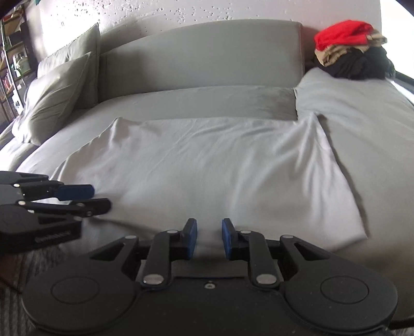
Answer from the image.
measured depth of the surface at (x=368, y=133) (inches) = 7.9
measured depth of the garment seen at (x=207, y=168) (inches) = 10.4
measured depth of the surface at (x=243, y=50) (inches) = 20.6
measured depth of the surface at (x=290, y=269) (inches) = 2.7
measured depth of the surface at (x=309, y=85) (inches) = 16.8
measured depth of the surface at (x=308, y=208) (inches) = 7.7
